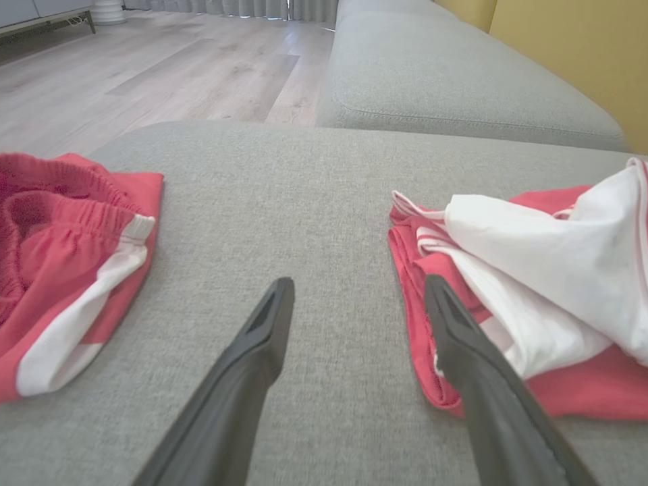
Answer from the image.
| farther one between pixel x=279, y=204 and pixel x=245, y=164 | pixel x=245, y=164 |
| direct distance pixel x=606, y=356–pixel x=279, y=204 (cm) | 21.5 |
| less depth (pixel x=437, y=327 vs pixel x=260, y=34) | pixel x=437, y=327 |
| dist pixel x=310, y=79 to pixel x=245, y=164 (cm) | 167.2 |
